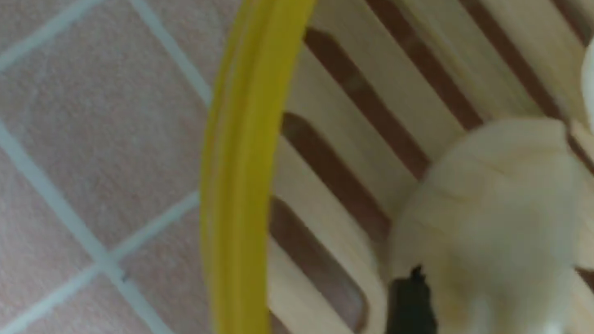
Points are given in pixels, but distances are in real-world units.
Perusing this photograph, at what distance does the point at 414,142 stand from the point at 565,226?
0.032 m

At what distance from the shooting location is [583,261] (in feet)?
0.499

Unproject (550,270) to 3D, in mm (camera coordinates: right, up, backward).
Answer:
(43, -18, -127)

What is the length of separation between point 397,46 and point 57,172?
0.252 feet

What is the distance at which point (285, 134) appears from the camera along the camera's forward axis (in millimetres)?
143

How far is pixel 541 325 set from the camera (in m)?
0.127

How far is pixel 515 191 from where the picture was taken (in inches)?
4.99

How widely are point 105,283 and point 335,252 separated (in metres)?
0.054

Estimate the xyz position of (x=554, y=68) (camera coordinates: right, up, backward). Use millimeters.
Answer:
(51, 19, -146)

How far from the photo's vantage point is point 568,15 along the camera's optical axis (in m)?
0.146

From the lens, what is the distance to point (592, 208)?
15.1cm

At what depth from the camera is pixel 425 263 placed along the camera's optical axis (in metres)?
0.132

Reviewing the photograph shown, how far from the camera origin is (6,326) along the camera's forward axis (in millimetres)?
161

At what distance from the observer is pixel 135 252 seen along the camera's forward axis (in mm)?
162

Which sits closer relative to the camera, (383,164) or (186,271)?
(383,164)

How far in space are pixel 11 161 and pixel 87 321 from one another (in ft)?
0.126

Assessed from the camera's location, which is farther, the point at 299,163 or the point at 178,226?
the point at 178,226

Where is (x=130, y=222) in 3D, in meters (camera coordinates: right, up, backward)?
(-0.036, -0.012, -0.162)

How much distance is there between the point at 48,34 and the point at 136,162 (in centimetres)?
3.3

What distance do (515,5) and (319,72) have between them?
0.041 metres

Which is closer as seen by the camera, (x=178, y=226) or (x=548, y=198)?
(x=548, y=198)
